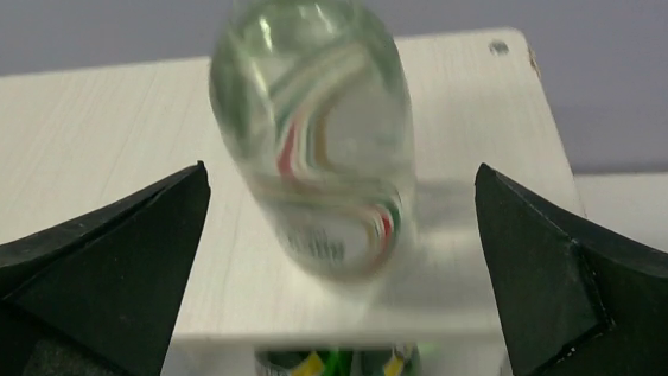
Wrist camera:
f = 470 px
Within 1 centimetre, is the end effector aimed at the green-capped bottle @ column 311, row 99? Nope.
